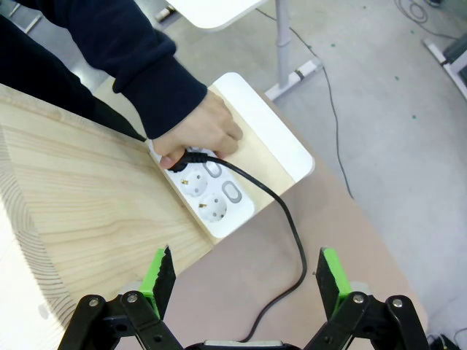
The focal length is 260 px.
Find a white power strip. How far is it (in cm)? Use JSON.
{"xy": [214, 196], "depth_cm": 34.3}
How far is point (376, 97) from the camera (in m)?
1.234
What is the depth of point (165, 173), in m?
0.378
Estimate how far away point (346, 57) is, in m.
1.290
